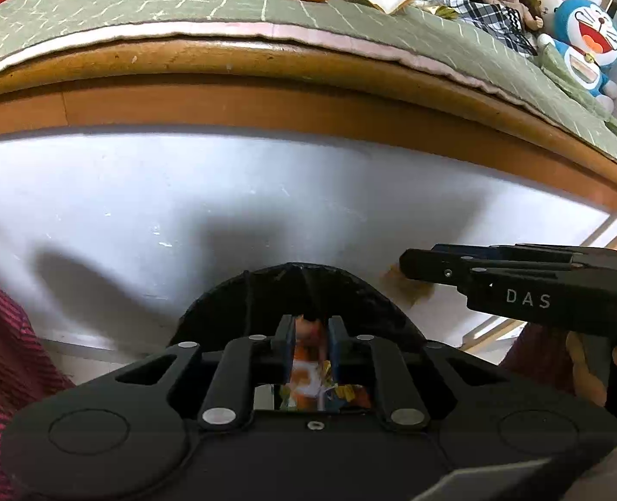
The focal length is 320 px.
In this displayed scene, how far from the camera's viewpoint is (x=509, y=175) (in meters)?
0.291

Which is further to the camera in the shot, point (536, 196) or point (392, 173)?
point (536, 196)

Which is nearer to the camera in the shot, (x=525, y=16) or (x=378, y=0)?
(x=378, y=0)

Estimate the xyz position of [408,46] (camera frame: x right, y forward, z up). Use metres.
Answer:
(0.063, 0.168, 0.130)

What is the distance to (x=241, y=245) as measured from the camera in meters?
0.340

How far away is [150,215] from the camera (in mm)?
291

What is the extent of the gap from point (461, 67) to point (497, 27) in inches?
23.25

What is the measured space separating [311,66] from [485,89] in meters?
0.119

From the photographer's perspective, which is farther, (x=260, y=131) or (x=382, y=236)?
(x=382, y=236)

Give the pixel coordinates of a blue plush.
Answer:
(589, 38)

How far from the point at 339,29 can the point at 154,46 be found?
0.349ft

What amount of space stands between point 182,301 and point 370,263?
259 mm

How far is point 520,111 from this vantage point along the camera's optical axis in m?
0.185

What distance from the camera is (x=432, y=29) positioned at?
0.876ft

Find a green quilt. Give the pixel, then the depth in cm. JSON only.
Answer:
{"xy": [144, 8], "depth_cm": 15.1}

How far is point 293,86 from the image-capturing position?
179mm

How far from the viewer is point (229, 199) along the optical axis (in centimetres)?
28.7

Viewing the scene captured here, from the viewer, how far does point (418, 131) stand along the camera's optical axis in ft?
0.698

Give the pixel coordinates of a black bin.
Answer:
(240, 292)

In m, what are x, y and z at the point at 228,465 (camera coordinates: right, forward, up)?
(-0.014, 0.045, -0.037)
